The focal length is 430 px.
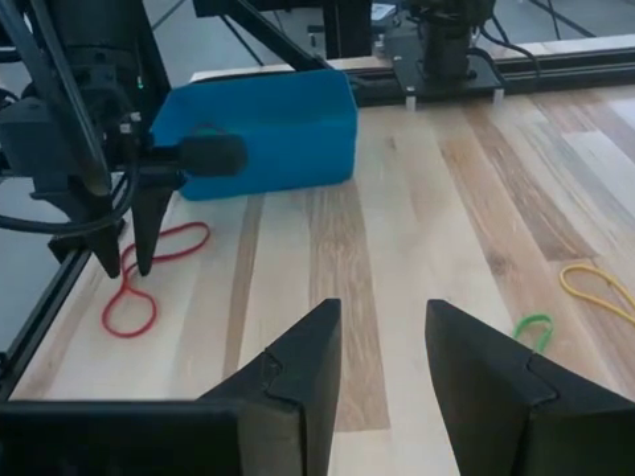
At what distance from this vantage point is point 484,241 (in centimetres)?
33.1

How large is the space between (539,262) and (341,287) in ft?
0.48

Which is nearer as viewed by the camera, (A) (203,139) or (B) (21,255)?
(A) (203,139)

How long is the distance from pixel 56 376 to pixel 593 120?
0.55m

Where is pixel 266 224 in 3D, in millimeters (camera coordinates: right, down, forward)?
(-44, -12, 377)

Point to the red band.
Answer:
[126,287]

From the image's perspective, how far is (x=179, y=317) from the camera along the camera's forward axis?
30.7 cm

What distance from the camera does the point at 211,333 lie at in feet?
0.96

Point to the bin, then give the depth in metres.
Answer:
[265, 132], 0.369 metres

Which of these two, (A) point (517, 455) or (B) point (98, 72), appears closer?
(A) point (517, 455)

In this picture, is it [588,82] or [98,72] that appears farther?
[588,82]

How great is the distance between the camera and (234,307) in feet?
1.02

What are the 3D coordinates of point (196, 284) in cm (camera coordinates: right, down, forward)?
(-9.1, 3.6, 33.0)

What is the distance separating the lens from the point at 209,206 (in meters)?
0.41

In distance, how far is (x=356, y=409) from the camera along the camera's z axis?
241mm

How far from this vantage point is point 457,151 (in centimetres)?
43.4

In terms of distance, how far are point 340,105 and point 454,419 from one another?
40.9 cm

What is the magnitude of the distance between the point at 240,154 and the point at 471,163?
237mm

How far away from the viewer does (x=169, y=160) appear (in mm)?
299
